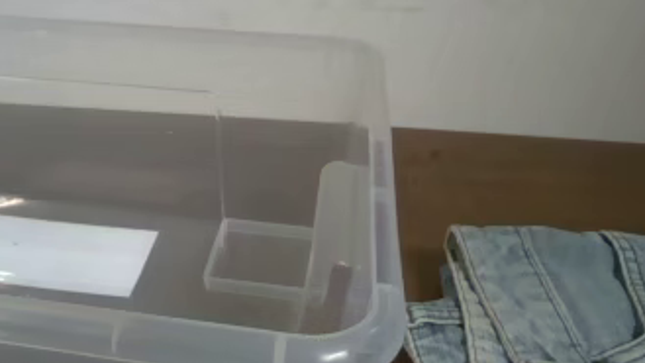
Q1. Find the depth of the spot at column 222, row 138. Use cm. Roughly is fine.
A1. ~42 centimetres.

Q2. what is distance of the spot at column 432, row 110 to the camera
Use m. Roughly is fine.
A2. ~0.63 metres.

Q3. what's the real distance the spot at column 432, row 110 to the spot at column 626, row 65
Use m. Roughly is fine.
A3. ~0.17 metres.

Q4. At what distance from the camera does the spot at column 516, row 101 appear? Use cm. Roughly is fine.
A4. ~63 centimetres.

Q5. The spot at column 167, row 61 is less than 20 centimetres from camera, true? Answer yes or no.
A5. No.

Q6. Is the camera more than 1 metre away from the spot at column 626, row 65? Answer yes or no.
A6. No.

